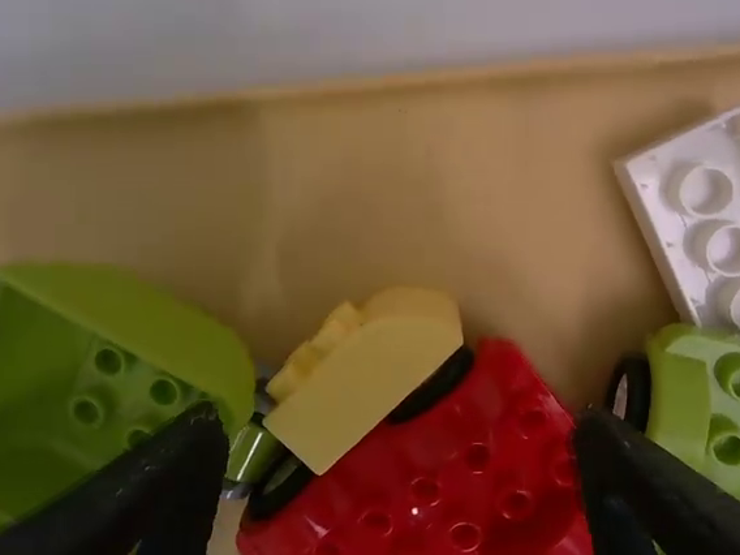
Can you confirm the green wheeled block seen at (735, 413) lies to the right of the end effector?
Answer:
yes
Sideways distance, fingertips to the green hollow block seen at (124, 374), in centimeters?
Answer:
left: 6.4cm
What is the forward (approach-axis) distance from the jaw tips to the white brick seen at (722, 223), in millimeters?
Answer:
about 42mm
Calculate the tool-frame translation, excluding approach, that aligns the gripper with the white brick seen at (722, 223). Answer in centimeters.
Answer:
right: 7.9cm, up: 2.4cm
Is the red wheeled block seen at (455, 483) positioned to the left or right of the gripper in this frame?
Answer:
right
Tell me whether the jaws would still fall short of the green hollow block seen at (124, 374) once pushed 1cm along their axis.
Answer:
yes
